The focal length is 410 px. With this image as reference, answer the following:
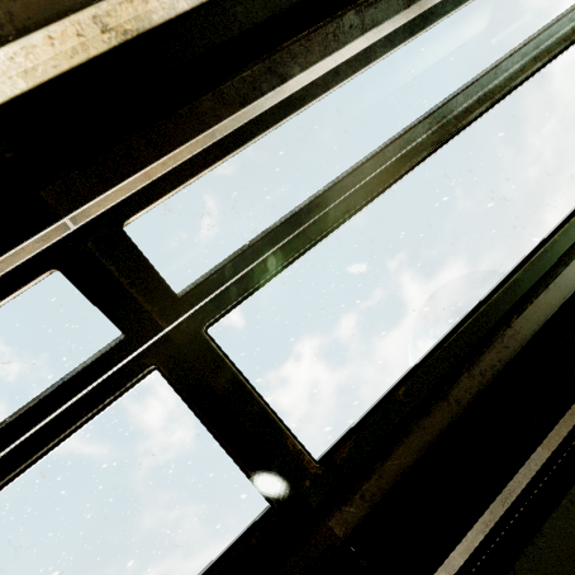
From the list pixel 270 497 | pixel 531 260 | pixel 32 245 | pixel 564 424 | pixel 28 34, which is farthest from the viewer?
pixel 531 260

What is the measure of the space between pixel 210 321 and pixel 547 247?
1387mm

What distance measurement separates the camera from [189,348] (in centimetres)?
137

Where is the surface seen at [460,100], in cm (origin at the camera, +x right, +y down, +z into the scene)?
(75, -80, 171)

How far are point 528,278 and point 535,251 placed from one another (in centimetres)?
12

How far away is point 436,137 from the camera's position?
1679mm

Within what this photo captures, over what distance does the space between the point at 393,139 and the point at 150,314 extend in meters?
1.11

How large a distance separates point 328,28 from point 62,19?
0.73 m

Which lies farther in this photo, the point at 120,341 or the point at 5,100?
the point at 120,341

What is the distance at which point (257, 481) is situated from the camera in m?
1.29

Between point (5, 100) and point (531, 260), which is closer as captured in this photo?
point (5, 100)

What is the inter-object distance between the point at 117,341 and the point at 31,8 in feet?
2.77

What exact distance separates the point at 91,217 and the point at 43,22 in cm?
43

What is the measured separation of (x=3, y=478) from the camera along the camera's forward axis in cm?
124

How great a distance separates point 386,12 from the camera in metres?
1.38

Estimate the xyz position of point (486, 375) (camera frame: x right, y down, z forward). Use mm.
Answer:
(751, 332, 1440)

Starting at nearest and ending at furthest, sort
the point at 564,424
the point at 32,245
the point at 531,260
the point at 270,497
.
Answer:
the point at 32,245 → the point at 270,497 → the point at 564,424 → the point at 531,260

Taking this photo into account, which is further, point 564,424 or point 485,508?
point 564,424

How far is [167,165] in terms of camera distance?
120cm

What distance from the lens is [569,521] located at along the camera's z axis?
1244 mm

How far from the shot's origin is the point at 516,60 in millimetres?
1799

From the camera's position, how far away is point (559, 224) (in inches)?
64.4

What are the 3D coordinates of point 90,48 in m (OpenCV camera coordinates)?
(-0.45, -0.55, 1.02)
